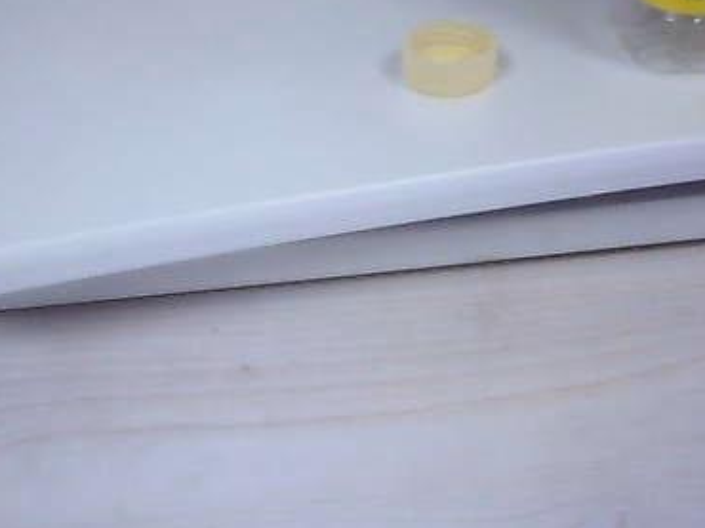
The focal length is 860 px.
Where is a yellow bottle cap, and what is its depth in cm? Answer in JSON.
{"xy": [452, 58], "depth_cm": 30.0}
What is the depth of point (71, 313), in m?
0.310
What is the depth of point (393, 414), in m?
0.272
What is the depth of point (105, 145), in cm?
28.6
